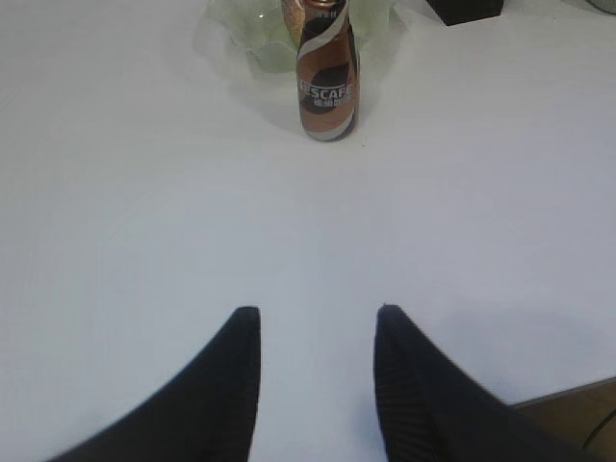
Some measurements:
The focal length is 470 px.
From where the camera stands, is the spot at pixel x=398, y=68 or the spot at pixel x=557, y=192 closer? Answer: The spot at pixel x=557, y=192
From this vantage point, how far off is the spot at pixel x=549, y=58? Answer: 21 inches
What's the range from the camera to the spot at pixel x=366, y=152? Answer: 18 inches
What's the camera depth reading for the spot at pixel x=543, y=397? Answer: 12 inches
